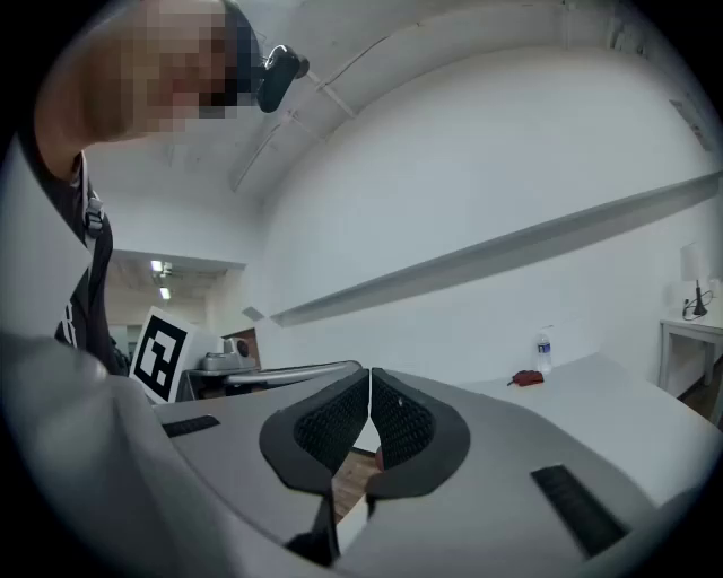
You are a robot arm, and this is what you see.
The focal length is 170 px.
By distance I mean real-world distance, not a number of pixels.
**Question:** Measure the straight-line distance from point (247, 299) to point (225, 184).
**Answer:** 1.43 metres

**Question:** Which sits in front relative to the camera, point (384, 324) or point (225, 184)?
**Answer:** Point (384, 324)

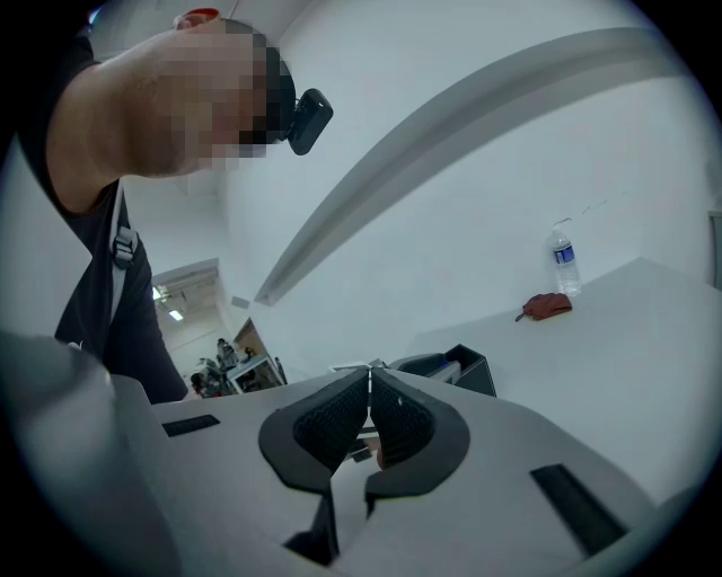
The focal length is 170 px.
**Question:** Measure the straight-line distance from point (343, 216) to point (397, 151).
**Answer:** 0.36 metres

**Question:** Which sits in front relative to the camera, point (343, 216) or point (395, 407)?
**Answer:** Point (395, 407)

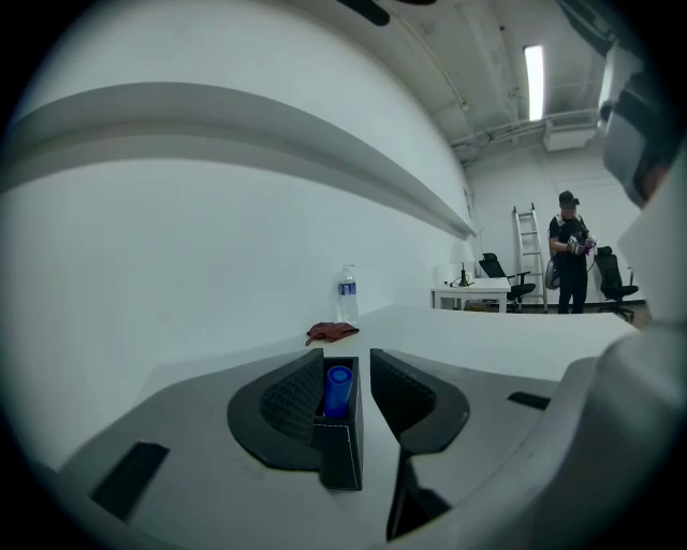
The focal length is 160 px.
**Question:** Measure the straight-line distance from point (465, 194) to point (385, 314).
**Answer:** 2.81 metres

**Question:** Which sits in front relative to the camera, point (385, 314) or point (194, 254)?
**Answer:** Point (194, 254)

